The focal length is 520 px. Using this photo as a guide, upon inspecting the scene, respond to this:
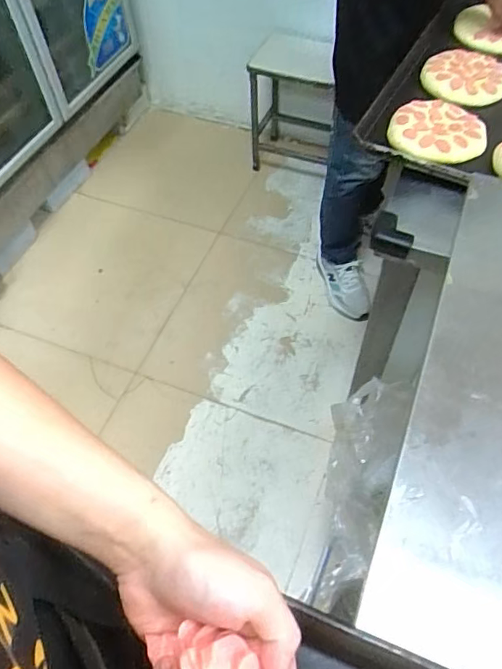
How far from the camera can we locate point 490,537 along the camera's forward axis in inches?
15.54

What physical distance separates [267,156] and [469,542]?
1.793 meters

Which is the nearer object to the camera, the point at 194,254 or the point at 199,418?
the point at 199,418

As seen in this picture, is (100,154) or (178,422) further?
(100,154)

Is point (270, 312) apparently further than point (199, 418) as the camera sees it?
Yes

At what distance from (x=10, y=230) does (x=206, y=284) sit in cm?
64.3

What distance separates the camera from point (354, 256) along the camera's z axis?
5.189 ft

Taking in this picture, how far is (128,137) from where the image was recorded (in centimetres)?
212.2

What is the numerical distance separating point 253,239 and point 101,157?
0.701 m

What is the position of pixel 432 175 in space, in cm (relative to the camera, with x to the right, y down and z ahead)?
(27.7, -24.4, 78.1)

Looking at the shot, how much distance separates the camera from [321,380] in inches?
57.65

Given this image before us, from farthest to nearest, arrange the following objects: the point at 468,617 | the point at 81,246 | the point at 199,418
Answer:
the point at 81,246 → the point at 199,418 → the point at 468,617

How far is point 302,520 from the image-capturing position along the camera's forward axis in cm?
124.8

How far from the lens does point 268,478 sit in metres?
1.322

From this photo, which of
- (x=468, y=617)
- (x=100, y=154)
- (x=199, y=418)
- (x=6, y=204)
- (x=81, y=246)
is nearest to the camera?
(x=468, y=617)

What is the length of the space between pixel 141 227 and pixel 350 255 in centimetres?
73.3

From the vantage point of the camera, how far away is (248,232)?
182.2 centimetres

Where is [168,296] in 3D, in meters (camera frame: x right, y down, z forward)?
(-0.260, -0.122, 1.652)

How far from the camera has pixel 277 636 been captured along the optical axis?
0.827 feet

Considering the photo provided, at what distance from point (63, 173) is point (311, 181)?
34.54 inches

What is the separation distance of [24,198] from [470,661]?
1.702 m

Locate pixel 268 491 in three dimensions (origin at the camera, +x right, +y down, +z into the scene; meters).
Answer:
(0.043, 0.392, 1.300)

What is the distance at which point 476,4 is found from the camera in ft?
3.507
